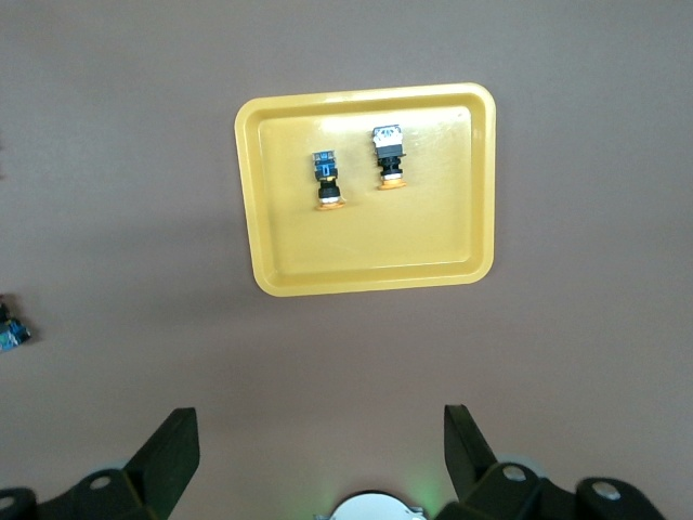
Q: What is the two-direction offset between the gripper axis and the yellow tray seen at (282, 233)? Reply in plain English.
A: It needs 8.0 centimeters left and 4.9 centimeters up.
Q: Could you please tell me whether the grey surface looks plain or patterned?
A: The grey surface looks plain, with only some soft shadows on it.
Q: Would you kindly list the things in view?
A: There is a yellow tray with two small blue, black and orange items in it, a similar small item at the left edge, and black gripper fingers on a grey surface.
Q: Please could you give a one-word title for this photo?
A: Tray
